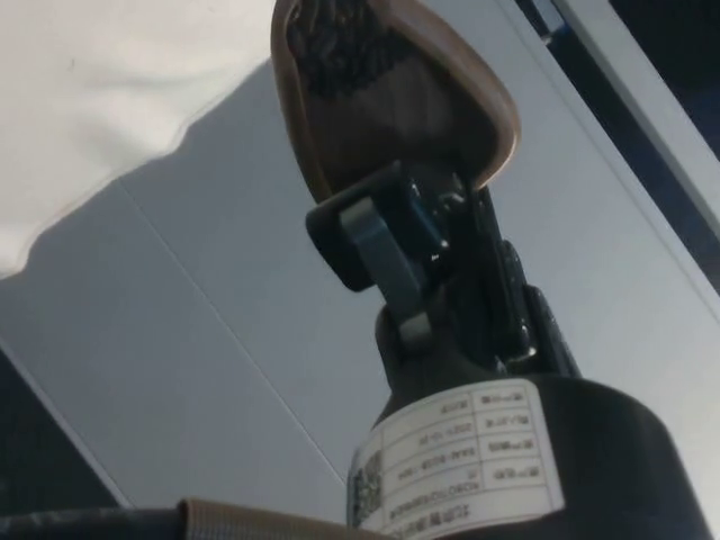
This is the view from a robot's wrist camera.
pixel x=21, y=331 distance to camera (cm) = 149.4
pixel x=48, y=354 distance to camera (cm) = 149.7
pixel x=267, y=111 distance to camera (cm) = 133.3
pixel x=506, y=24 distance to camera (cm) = 120.6
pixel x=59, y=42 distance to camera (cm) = 42.4
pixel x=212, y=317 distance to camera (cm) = 142.7
